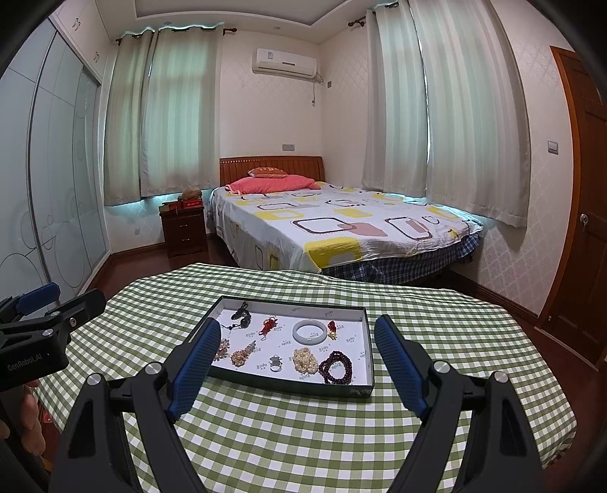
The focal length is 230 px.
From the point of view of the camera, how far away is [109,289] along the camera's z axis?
5.133 ft

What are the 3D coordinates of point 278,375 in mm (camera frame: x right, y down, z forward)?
(-29, 194, 359)

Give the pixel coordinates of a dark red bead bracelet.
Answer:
(337,365)

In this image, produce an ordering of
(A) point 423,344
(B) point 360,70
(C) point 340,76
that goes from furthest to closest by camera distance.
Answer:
(C) point 340,76 → (B) point 360,70 → (A) point 423,344

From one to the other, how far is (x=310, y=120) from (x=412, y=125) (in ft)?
5.347

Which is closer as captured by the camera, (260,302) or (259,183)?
(260,302)

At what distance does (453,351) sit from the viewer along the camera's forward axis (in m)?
0.371

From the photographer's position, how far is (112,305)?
0.523m

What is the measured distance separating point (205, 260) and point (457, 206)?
222.6cm

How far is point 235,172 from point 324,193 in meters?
1.118

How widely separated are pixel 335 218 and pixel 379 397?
917 mm

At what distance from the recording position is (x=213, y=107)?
2043 millimetres

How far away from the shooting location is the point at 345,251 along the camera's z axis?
31.39 inches

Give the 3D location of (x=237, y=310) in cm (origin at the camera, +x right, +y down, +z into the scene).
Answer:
(-13.3, 11.5, 51.4)

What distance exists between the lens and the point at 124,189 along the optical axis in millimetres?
1911

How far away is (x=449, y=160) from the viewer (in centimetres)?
136.5

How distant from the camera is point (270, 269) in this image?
1007 mm

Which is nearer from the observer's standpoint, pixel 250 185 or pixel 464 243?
pixel 464 243
